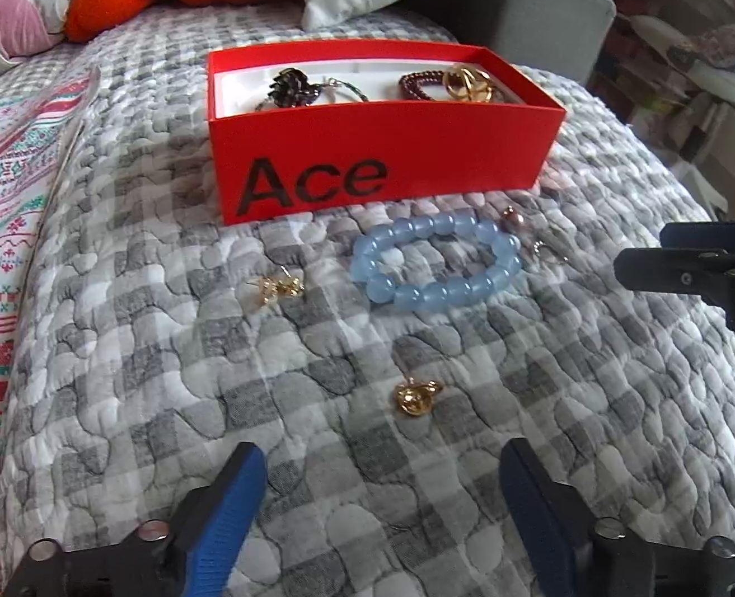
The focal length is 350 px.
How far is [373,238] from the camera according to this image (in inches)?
7.30

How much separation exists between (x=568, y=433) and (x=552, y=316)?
56mm

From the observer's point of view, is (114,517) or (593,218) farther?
(593,218)

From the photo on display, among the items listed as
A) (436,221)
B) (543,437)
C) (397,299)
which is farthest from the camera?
(436,221)

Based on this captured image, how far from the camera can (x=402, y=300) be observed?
165 millimetres

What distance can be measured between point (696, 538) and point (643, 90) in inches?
59.74

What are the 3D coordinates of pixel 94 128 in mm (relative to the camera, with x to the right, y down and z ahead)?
(-216, -139, 255)

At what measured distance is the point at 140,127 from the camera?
0.24 metres

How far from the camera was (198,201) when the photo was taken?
198mm

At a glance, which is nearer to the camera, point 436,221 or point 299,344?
point 299,344

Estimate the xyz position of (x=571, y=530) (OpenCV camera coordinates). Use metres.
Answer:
(0.040, 0.045, 0.065)

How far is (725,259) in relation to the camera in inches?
4.45

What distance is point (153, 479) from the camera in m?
0.11

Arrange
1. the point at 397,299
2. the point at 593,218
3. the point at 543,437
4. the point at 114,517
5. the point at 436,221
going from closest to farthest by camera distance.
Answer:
1. the point at 114,517
2. the point at 543,437
3. the point at 397,299
4. the point at 436,221
5. the point at 593,218

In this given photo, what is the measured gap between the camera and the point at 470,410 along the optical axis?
14.1cm

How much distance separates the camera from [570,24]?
39.7 centimetres

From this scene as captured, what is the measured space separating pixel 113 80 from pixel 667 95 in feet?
5.04

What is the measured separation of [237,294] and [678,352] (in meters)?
0.21

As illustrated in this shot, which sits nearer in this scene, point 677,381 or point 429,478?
point 429,478

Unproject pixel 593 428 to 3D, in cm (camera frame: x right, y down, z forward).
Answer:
(8.9, 5.0, 13.9)

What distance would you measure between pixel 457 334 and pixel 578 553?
10.9 centimetres

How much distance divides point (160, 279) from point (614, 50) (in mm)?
1613

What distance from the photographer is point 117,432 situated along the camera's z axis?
121 mm
